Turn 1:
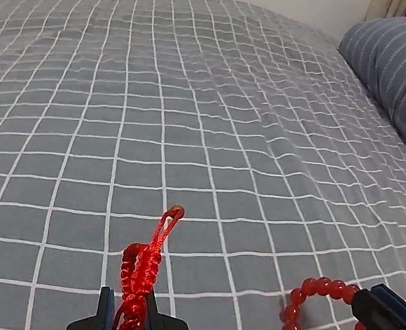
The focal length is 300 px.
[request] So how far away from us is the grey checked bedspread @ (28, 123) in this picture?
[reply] Roughly 31.5 cm.
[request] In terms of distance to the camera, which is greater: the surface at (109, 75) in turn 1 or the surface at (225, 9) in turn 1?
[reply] The surface at (225, 9) in turn 1.
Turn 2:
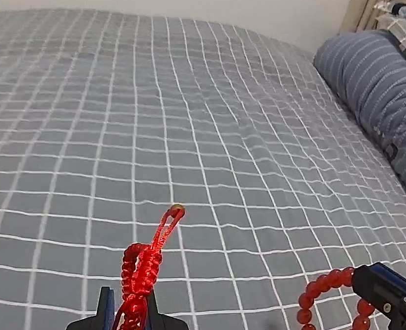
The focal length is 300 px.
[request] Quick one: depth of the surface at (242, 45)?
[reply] Roughly 96.1 cm.
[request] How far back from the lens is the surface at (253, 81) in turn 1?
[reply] Roughly 57.4 cm.
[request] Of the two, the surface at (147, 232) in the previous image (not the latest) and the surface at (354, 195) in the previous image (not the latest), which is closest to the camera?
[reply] The surface at (147, 232) in the previous image (not the latest).
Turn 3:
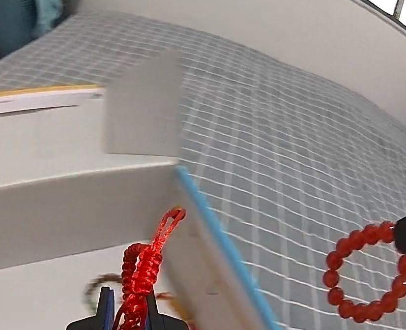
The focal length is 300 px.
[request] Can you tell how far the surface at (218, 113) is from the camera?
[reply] Roughly 72.8 cm.
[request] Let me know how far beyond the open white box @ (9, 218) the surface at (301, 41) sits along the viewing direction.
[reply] Roughly 87.9 cm.
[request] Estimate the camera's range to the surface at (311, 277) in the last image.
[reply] Roughly 39.7 cm.
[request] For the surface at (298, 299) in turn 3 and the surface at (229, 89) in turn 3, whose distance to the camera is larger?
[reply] The surface at (229, 89) in turn 3.
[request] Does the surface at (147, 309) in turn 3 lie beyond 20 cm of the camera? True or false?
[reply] False.
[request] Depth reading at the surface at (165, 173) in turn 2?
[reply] Roughly 41.3 cm.
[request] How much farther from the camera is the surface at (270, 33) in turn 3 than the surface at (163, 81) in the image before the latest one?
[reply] 42.5 cm.
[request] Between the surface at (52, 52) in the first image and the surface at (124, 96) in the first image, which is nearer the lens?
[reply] The surface at (124, 96) in the first image.
